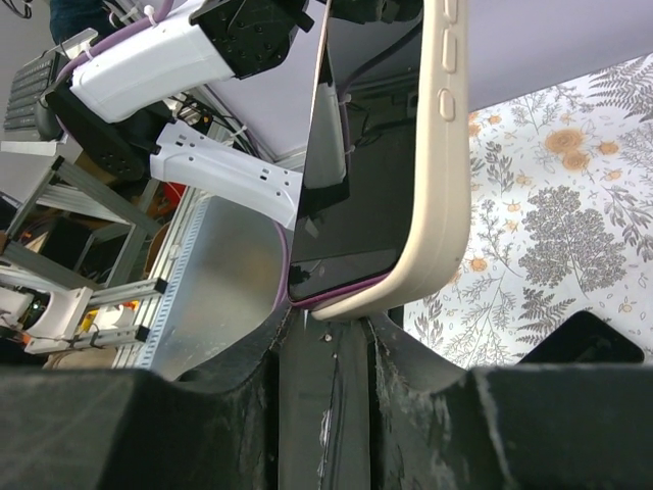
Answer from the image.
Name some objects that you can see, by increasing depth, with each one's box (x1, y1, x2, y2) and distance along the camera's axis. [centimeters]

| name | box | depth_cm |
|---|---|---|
| black smartphone | [289, 19, 421, 307] | 9.6 |
| black smartphone | [520, 311, 645, 363] | 39.9 |
| black keyboard | [3, 50, 66, 141] | 71.7 |

